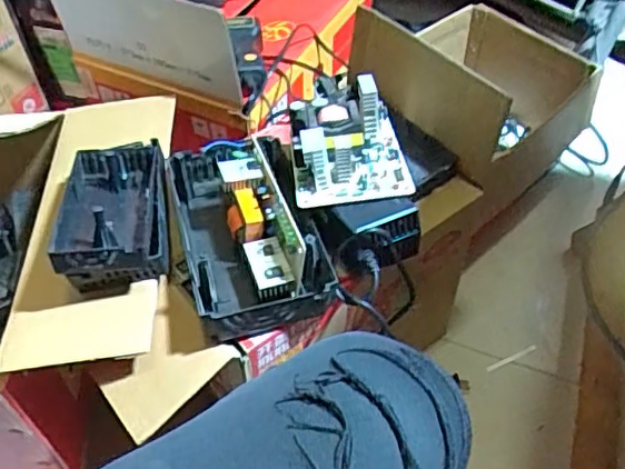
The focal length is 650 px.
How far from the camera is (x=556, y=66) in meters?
1.045

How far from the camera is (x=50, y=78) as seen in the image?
1037mm

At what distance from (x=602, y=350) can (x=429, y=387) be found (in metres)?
0.505

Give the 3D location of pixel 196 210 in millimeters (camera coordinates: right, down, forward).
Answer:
(-123, -25, 689)

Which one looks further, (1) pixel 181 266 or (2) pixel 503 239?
(2) pixel 503 239

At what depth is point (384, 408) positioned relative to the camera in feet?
1.090

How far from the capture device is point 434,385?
350 millimetres

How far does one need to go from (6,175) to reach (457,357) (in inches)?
25.17

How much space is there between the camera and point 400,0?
4.075 ft

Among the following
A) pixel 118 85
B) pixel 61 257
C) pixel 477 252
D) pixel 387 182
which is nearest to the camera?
pixel 61 257

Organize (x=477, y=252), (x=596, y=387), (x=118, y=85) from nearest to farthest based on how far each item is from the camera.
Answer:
1. (x=596, y=387)
2. (x=118, y=85)
3. (x=477, y=252)

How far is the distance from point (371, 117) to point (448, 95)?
0.273 feet

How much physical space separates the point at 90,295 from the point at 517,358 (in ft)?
1.865

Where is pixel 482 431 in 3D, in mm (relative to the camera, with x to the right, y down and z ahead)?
(209, 243, 805)

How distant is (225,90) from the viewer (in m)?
0.804

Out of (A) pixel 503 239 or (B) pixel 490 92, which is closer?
(B) pixel 490 92

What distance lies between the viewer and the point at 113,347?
1.882 feet

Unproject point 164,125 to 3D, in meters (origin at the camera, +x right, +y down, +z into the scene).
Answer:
(-0.180, -0.133, 0.793)

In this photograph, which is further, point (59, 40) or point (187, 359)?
point (59, 40)

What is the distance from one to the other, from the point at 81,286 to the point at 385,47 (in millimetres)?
406

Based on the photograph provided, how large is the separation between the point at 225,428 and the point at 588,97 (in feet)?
2.626

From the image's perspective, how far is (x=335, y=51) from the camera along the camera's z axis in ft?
3.144

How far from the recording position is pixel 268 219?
1.974ft
